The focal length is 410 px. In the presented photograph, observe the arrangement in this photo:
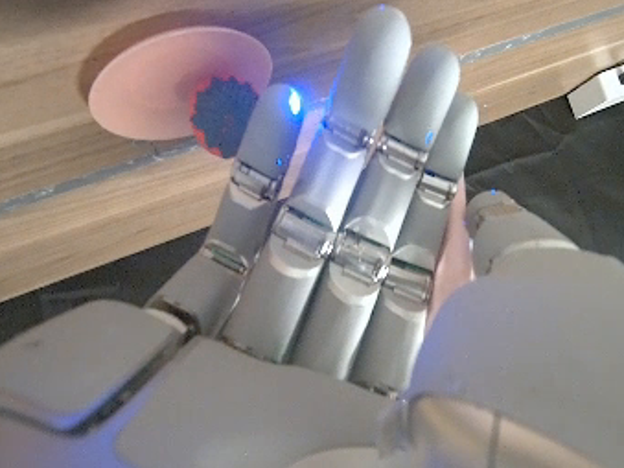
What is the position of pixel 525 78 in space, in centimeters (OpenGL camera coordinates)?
(27.1, 18.0, -51.5)

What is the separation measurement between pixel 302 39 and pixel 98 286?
0.43 meters

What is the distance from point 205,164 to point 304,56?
0.14m

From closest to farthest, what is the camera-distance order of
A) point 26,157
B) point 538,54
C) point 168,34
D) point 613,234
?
point 168,34, point 26,157, point 538,54, point 613,234

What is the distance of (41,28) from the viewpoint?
0.18 metres

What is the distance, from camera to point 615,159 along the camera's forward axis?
0.68 m

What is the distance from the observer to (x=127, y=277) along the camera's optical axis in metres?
0.56

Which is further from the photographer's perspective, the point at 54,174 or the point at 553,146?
the point at 553,146

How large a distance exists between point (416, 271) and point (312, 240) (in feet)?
0.10

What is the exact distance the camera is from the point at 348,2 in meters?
0.25

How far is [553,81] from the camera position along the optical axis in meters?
0.58

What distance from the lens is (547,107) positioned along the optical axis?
0.67 metres

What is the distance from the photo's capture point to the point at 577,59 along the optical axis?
52.3cm

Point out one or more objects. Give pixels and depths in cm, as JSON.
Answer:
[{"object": "pink disc", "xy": [170, 94], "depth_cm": 24.9}]

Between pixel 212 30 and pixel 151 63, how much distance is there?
0.111 feet

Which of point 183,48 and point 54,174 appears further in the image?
point 54,174

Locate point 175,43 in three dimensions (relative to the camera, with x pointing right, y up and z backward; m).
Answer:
(-0.064, 0.084, -0.213)

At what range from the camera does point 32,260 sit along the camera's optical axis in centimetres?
43.1
